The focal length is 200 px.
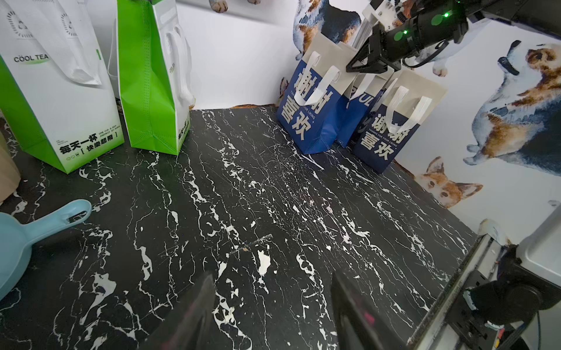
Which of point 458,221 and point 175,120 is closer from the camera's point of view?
point 175,120

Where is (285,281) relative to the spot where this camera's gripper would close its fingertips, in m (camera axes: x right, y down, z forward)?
(0.018, 0.131, 0.246)

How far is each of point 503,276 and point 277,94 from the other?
29.53 inches

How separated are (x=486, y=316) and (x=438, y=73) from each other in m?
0.64

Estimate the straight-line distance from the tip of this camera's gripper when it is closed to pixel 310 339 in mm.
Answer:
282

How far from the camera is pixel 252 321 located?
0.956ft

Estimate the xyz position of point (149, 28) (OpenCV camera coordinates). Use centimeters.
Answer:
(-19.6, -21.0, 30.7)

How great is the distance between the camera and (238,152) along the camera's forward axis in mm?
529

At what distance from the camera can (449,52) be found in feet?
2.03

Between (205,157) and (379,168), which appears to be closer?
(205,157)

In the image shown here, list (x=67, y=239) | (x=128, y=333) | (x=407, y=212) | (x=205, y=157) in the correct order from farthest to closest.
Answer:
(x=407, y=212) → (x=205, y=157) → (x=67, y=239) → (x=128, y=333)

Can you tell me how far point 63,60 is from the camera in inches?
11.02

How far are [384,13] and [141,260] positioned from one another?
623 mm

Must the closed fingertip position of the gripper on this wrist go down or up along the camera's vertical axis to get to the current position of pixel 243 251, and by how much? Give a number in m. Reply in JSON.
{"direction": "down", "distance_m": 0.086}

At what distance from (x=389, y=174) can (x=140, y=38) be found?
2.443ft

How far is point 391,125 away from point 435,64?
11.26 inches

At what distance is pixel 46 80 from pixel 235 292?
0.40m

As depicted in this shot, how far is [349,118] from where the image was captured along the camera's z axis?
64.8 centimetres

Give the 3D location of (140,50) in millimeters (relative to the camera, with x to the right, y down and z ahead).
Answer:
(-216, -183, 316)

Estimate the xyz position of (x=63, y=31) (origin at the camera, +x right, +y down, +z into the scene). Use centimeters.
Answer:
(-29.3, -18.2, 27.1)

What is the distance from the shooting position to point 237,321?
0.939 ft

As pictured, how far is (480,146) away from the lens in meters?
0.59

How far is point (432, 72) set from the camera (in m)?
0.66

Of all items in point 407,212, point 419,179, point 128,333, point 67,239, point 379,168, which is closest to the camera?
point 128,333

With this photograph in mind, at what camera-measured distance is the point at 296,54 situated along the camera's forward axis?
0.70m

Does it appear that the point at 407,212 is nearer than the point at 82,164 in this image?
No

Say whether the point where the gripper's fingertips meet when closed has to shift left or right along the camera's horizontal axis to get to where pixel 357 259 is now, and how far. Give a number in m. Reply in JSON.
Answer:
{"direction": "right", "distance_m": 0.176}
